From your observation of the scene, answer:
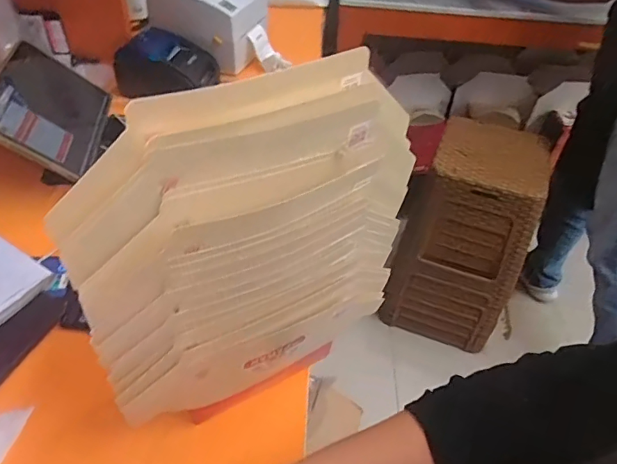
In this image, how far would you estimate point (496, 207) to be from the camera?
1.221 metres

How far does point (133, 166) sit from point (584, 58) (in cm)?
184.9

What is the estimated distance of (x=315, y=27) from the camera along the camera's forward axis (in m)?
1.370

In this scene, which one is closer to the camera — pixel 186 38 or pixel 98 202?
pixel 98 202

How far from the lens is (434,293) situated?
1.427 metres

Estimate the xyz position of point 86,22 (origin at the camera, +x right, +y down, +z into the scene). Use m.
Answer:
(-0.475, -0.448, 1.051)

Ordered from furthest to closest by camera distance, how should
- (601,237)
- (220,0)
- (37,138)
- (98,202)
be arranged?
(601,237) → (220,0) → (37,138) → (98,202)

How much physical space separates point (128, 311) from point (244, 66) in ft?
2.781

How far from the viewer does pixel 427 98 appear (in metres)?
1.868

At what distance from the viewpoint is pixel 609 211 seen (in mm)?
1162

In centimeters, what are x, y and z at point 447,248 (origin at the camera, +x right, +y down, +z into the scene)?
(37.8, 4.6, 133.7)

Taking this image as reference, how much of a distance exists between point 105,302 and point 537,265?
1609 mm

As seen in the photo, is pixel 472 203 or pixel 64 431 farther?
pixel 472 203

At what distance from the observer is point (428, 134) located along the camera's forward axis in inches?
68.42

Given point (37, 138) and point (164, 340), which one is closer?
point (164, 340)

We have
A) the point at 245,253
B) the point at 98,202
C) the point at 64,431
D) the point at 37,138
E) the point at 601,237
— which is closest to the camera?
the point at 98,202

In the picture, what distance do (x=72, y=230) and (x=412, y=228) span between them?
3.616 feet

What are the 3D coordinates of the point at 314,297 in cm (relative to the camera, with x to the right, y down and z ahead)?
(0.5, 5.8, 43.2)

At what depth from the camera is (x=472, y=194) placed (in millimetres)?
1213

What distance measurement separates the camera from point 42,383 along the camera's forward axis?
0.553 metres

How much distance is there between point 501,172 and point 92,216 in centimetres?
106.6

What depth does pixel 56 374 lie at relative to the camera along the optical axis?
56.1 cm

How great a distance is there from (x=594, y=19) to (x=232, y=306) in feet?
5.340
